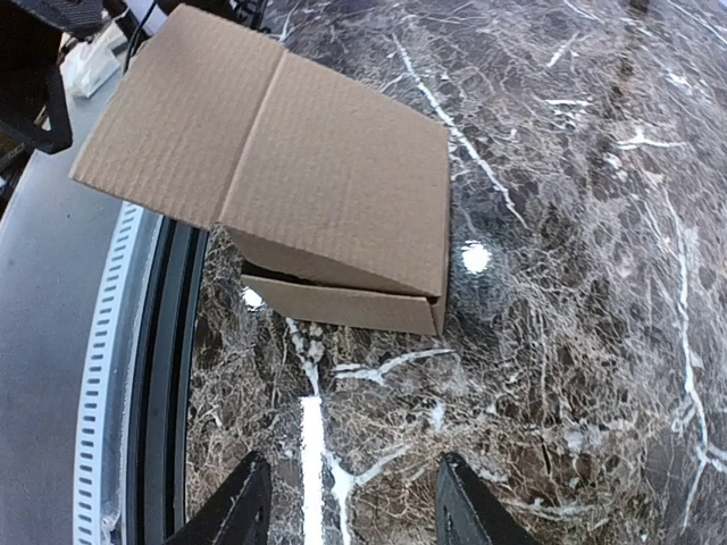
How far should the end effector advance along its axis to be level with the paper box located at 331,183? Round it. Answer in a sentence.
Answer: The gripper's remaining advance to be level with the paper box located at 331,183 is 0.10 meters.
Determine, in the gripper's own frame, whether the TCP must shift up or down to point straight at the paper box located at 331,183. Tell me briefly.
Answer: You'd move up.
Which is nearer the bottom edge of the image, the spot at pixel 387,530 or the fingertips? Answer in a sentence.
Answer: The spot at pixel 387,530 is closer to the bottom edge than the fingertips.
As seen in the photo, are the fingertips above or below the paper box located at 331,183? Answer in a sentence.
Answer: In the photo, the fingertips are below the paper box located at 331,183.
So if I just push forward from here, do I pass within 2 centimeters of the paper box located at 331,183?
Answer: No.
